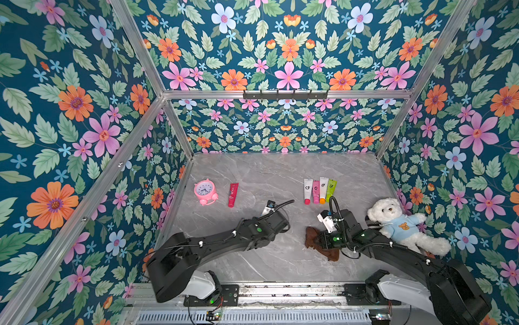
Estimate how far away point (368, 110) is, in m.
1.03
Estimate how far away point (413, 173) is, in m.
0.97
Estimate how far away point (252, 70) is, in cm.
86.9
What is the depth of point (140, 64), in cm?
81.8
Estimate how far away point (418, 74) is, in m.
0.89
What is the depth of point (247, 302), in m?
0.74
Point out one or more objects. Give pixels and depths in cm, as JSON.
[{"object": "pink toothpaste tube", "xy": [315, 187], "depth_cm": 105.0}, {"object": "magenta toothpaste tube", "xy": [234, 187], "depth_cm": 105.5}, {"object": "pink alarm clock", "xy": [205, 190], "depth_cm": 102.2}, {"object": "metal hook rail", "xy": [261, 96], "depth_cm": 93.2}, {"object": "white toothpaste tube orange cap", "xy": [323, 182], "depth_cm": 107.3}]
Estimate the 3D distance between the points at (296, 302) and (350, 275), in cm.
24.1
